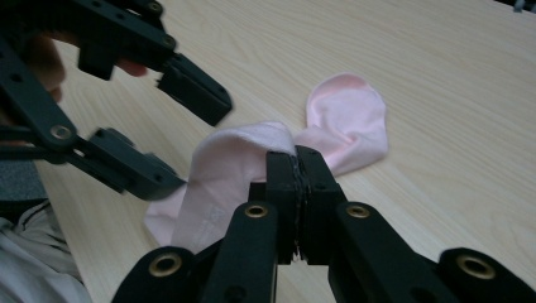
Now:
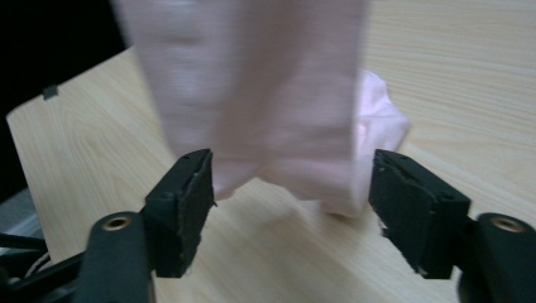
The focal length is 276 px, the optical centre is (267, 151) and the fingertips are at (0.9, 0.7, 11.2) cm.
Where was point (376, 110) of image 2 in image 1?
[367, 131]
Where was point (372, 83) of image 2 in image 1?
[373, 104]
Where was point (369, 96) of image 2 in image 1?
[367, 116]
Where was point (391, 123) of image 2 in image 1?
[373, 144]
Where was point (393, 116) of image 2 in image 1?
[378, 140]
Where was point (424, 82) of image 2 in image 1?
[417, 110]
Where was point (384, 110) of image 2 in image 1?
[375, 133]
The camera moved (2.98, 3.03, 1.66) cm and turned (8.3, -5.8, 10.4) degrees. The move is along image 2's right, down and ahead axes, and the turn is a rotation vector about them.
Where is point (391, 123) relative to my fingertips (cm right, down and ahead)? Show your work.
In image 1: (373, 144)
Lens distortion: small
With the camera's turn undone = (373, 144) rotated by (-8.3, 5.8, -10.4) degrees = (407, 162)
Disparity in y = 162 − 123 = 39 px
Pixels from centre = 162 − 151 = 11 px
Depth = (focal length × move down − pixels from centre × move ahead) ÷ disparity = (276 × 3.03 − 11 × 1.66) ÷ 39 = (836.28 − 18.26) ÷ 39 = 818.02 ÷ 39 = 21.0 cm
Right of the camera = (x − centre x) × depth ÷ focal length = (391 − 267) × 21.0 ÷ 276 = 9.4 cm
Down from the camera = (y − centre y) × depth ÷ focal length = (123 − 151) × 21.0 ÷ 276 = -2.1 cm
From the fingertips = (right, down, depth) − fingertips = (9.4, -2.1, 21.0) − (0.9, 0.7, 11.2) = (8.5, -2.8, 9.8) cm
Is that point where the fingertips would close? no
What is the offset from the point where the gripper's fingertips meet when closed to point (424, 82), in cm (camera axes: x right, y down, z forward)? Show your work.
In image 1: (417, 110)
Lens distortion: small
With the camera's turn undone = (417, 110) rotated by (-8.3, 5.8, -10.4) degrees = (445, 119)
Disparity in y = 119 − 82 = 37 px
Pixels from centre = 119 − 151 = -32 px
Depth = (focal length × move down − pixels from centre × move ahead) ÷ disparity = (276 × 3.03 − (-32) × 1.66) ÷ 37 = (836.28 − (-53.12)) ÷ 37 = 889.4 ÷ 37 = 24.0 cm
Right of the camera = (x − centre x) × depth ÷ focal length = (424 − 267) × 24.0 ÷ 276 = 13.7 cm
Down from the camera = (y − centre y) × depth ÷ focal length = (82 − 151) × 24.0 ÷ 276 = -6.0 cm
From the fingertips = (right, down, depth) − fingertips = (13.7, -6.0, 24.0) − (0.9, 0.7, 11.2) = (12.8, -6.7, 12.8) cm
Is that point where the fingertips would close? no
